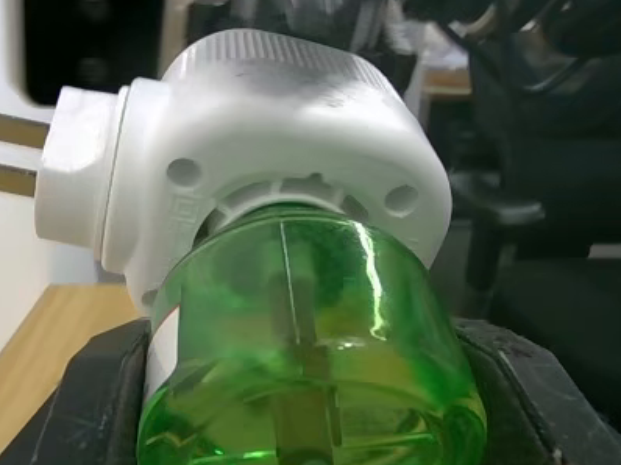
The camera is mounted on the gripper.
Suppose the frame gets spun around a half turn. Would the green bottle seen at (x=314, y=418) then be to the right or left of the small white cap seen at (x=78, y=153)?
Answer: Left.
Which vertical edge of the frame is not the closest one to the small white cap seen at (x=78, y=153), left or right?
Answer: Right.
